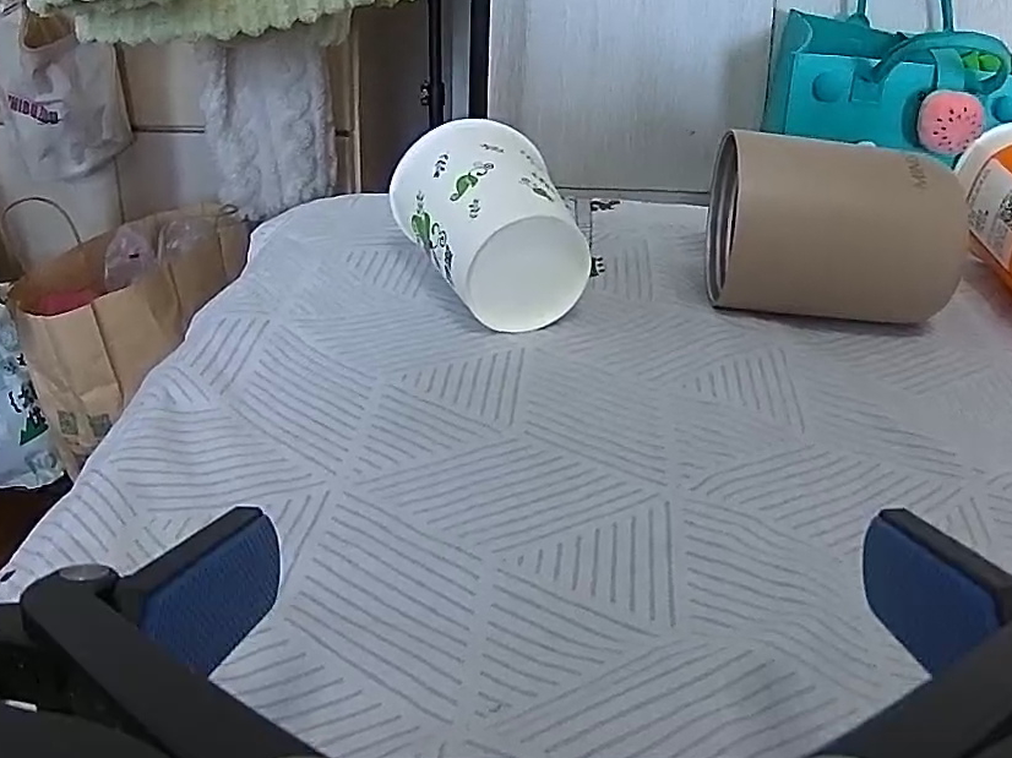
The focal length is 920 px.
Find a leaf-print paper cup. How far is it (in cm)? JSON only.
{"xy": [472, 196], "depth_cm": 34.6}
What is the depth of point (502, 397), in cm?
31.0
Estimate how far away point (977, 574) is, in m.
0.10
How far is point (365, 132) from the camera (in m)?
1.23
